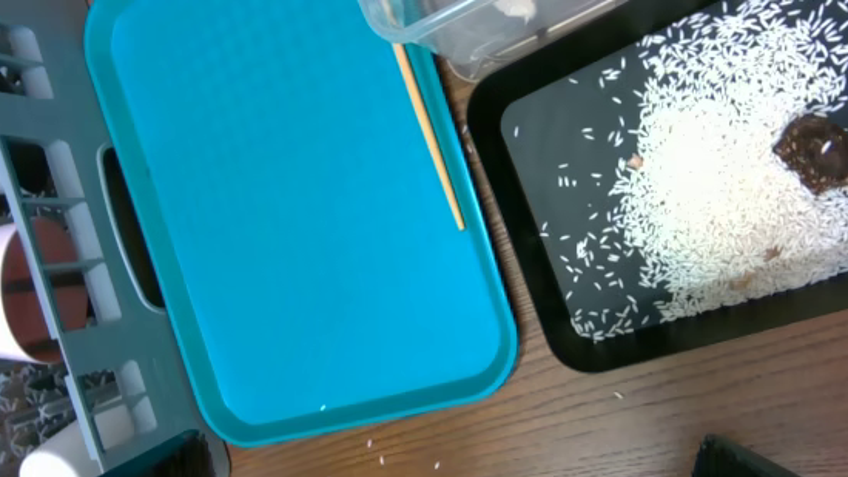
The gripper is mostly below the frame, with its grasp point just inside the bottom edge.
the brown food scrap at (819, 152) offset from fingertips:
right 0.189 meters, then up 0.023 meters, then forward 0.189 meters
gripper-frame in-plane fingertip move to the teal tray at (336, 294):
left 0.091 meters, then down 0.105 meters
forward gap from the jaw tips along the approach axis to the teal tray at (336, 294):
0.280 meters
